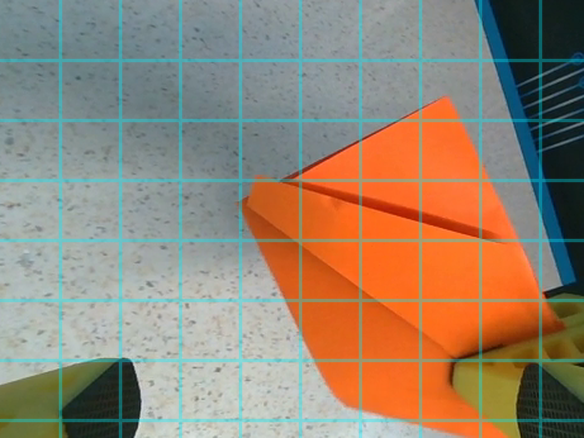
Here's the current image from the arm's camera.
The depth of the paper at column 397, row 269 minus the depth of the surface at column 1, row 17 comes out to -126 mm.
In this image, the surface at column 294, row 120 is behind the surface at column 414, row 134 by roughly 260 mm.
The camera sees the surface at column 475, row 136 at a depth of 627 mm.
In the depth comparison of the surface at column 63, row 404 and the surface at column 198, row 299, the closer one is the surface at column 63, row 404.
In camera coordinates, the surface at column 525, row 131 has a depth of 743 mm.
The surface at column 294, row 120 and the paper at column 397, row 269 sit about 279 mm from each other.
